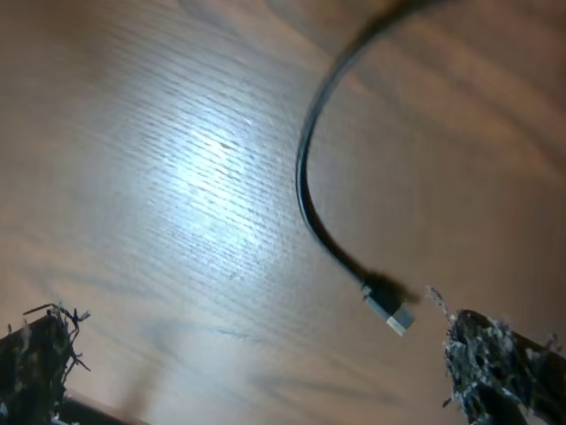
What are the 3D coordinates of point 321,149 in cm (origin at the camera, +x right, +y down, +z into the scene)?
(1.8, -3.1, 19.1)

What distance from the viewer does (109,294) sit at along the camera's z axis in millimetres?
272

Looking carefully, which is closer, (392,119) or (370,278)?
(392,119)

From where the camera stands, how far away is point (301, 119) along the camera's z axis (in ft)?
0.60

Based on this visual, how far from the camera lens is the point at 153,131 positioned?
19.8 centimetres

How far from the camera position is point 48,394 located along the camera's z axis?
0.08 m

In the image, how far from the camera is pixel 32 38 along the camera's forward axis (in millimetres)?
180

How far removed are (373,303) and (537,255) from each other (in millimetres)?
87

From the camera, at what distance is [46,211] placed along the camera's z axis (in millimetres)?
239

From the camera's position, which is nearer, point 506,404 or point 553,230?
point 506,404

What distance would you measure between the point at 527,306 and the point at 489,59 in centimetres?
13.9

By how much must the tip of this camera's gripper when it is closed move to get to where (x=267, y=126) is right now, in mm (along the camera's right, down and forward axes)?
(0, -76, 94)

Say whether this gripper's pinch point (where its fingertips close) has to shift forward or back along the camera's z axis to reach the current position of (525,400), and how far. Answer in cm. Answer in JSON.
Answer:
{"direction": "back", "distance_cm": 2.7}

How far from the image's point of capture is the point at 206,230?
22.8 centimetres

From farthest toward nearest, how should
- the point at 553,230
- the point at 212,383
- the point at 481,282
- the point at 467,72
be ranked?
the point at 212,383 → the point at 481,282 → the point at 553,230 → the point at 467,72

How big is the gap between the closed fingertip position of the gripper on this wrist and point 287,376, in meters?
0.21

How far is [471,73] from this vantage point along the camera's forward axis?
6.48 inches

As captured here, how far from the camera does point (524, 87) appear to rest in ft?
0.54

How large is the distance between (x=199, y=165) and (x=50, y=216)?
0.12m

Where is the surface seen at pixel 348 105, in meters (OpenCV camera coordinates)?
(0.029, -0.049, 0.178)

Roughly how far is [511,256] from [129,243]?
8.71 inches

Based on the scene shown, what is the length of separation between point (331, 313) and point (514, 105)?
0.15 metres

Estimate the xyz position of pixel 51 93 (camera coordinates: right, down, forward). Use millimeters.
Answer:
(-125, -64, 194)

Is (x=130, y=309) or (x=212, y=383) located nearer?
(x=130, y=309)

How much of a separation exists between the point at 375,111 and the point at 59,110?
0.17 m

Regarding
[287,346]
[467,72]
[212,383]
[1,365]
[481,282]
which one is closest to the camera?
[1,365]

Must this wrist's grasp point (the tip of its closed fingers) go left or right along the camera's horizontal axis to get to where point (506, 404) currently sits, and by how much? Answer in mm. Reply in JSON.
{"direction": "right", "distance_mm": 49}
